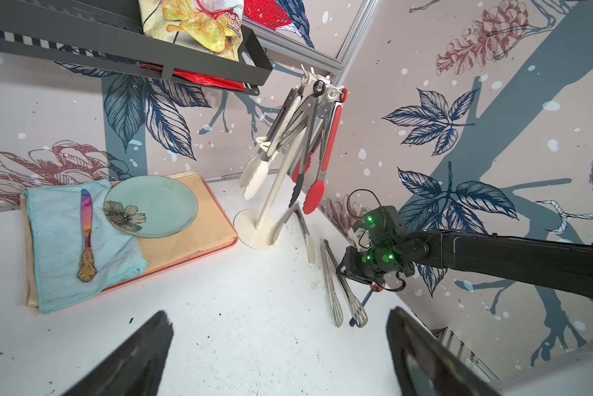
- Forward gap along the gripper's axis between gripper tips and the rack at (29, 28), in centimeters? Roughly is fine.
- About 22 cm.
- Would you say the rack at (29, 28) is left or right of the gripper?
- Left.
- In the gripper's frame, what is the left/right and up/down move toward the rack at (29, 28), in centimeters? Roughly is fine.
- Left: 26 cm, up: 13 cm.
